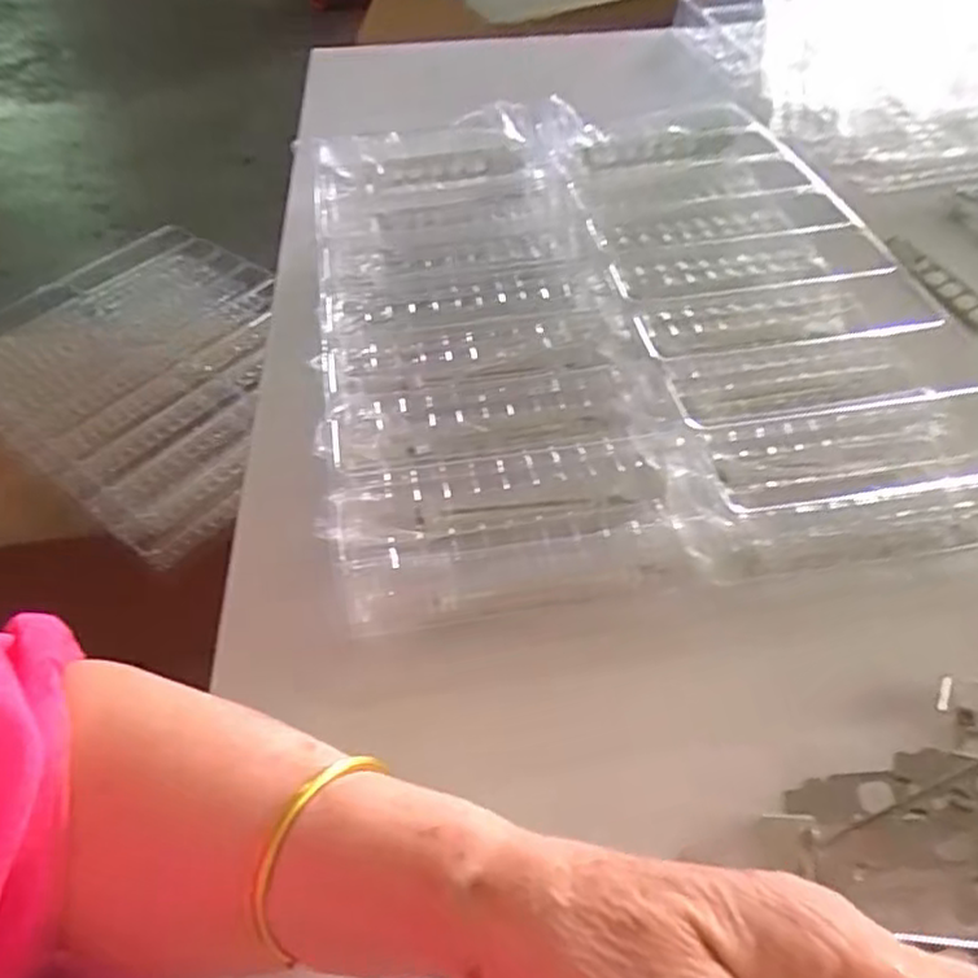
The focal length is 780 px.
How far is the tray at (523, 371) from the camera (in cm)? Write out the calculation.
Opposite edges: (499, 108), (499, 604)
Actual span ≈ 29.6 cm
Span in pixels = 604 − 108 = 496 px
Distance from the camera = focal length × actual span ÷ span in pixels = 780 × 29.6 ÷ 496 = 46.5 cm
